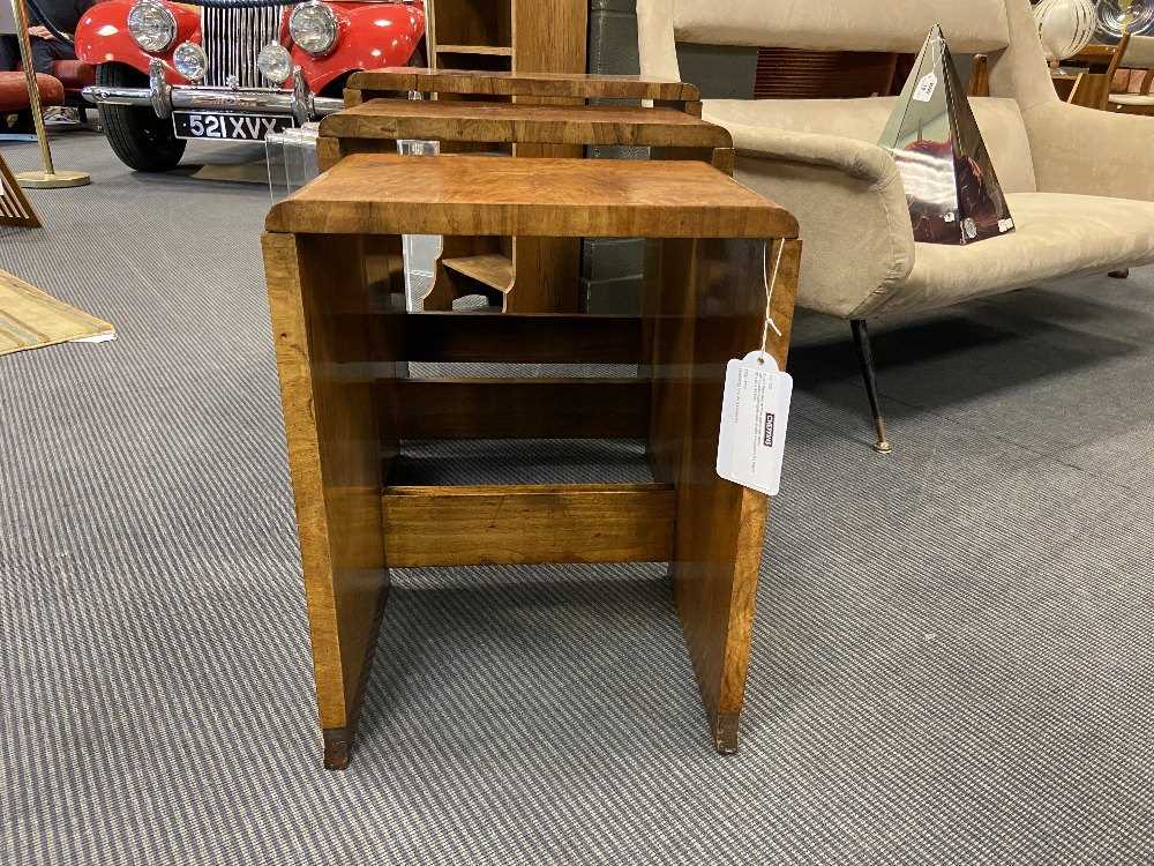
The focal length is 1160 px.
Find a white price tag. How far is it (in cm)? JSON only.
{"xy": [754, 423], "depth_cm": 86.8}
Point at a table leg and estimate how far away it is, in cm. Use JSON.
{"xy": [337, 447], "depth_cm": 91.7}
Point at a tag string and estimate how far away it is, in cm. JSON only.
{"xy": [770, 292], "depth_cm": 84.2}
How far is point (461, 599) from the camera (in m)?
1.168
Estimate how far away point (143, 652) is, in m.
1.065
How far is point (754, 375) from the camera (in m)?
0.860
